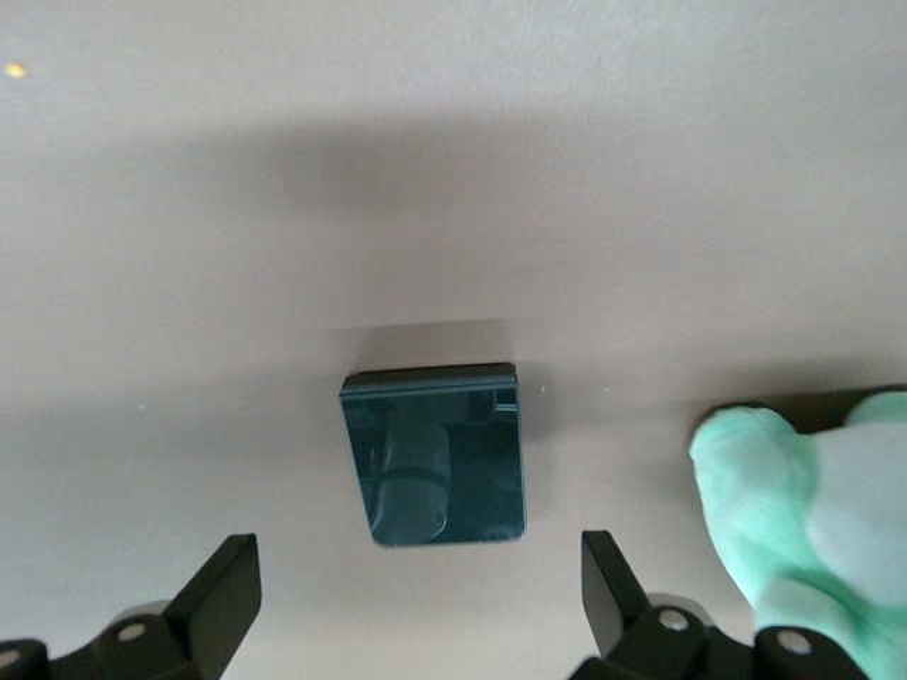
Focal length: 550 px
Specify the displacement of the fingertips to the phone at column 432, row 452, resolved along the gripper's left-right, up-down and forward-back axes. In centimeters, please. Just the number. Count right and down and forward as positive. Answer: [+0.1, -0.5, +7.0]
